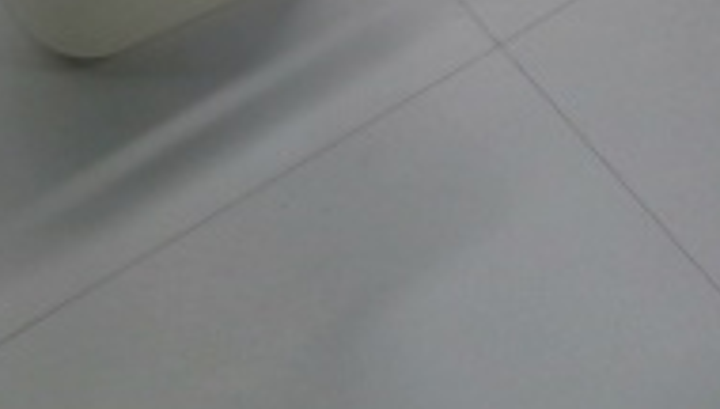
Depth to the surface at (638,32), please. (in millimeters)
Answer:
I'd say 238 millimeters.
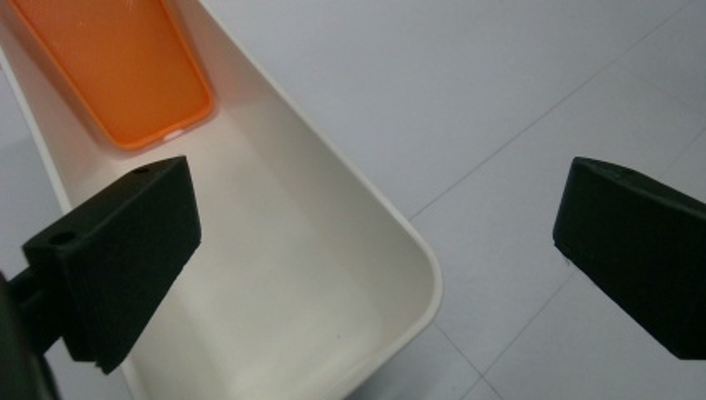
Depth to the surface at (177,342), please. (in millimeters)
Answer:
I'd say 192 millimeters.
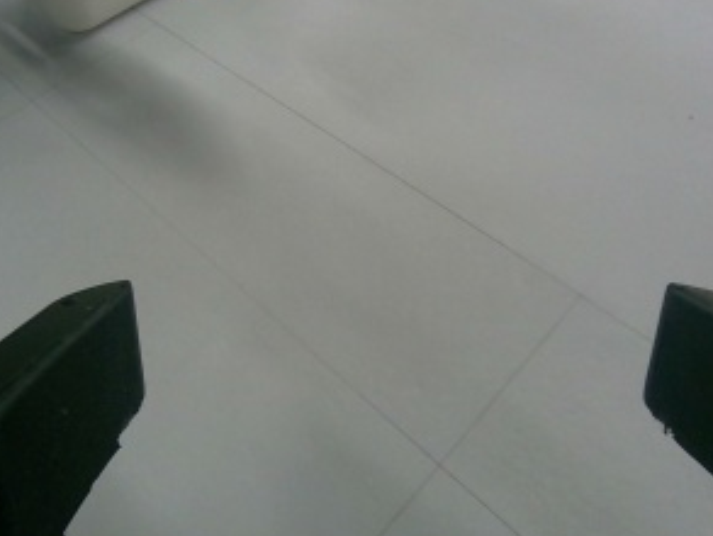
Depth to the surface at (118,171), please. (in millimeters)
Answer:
I'd say 274 millimeters.
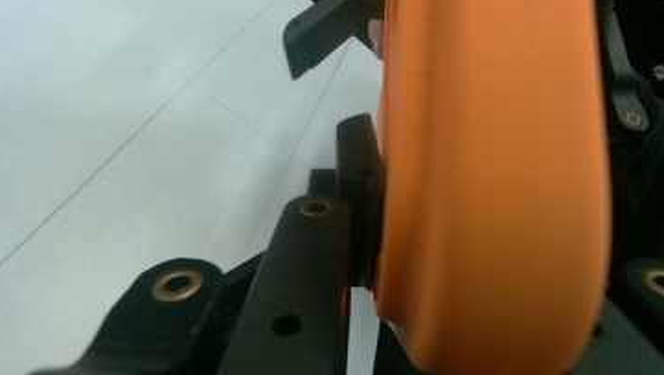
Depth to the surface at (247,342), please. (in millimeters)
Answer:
I'd say 53 millimeters.
